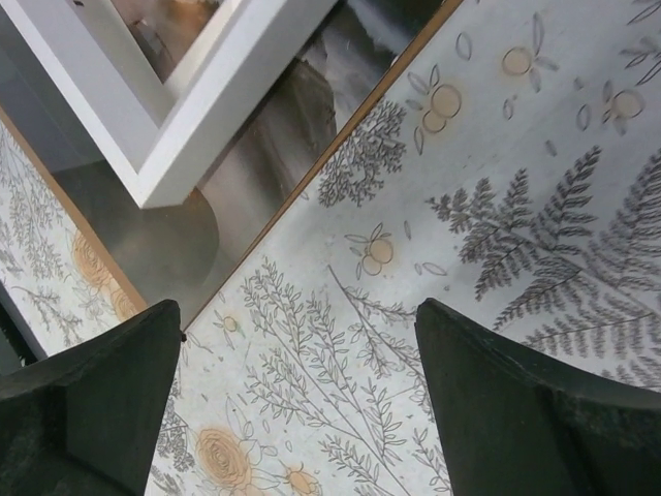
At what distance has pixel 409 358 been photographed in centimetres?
18.5

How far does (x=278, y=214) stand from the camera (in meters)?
0.20

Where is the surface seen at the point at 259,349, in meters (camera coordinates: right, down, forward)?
(-0.036, 0.051, 0.222)

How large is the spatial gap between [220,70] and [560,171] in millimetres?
118

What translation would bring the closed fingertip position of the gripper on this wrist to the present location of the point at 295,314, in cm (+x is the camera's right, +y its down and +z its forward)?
(-0.5, 1.1, 5.8)

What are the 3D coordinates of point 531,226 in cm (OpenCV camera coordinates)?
(6.7, -0.7, 15.4)

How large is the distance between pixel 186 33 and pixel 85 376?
0.17 metres

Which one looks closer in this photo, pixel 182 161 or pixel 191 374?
pixel 182 161

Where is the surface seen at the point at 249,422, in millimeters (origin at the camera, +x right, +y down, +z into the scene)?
(-44, 94, 237)

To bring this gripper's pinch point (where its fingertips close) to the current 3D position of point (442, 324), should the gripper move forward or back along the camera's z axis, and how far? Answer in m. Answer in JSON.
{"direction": "back", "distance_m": 0.026}

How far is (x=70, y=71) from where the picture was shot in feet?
0.63

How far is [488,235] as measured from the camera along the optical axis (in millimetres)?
161

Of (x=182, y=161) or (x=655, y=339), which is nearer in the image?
(x=655, y=339)

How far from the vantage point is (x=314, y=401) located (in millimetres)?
213

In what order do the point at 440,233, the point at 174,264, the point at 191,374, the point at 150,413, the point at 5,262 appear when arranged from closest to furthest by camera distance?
the point at 150,413 < the point at 440,233 < the point at 174,264 < the point at 191,374 < the point at 5,262

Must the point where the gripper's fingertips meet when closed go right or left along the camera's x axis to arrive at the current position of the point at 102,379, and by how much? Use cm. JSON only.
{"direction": "left", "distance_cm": 3.6}

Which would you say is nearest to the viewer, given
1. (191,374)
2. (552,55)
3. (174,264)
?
(552,55)

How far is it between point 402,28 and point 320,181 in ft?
0.21

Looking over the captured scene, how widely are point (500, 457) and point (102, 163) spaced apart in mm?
241

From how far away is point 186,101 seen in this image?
0.530ft

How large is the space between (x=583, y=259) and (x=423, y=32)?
9.2 centimetres

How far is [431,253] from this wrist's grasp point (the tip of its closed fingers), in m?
0.06

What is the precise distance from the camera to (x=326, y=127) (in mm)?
175

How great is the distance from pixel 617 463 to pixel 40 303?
35.7 cm

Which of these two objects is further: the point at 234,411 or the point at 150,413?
the point at 234,411

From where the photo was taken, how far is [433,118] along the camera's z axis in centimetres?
16.0

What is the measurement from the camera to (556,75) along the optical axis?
14.1 cm
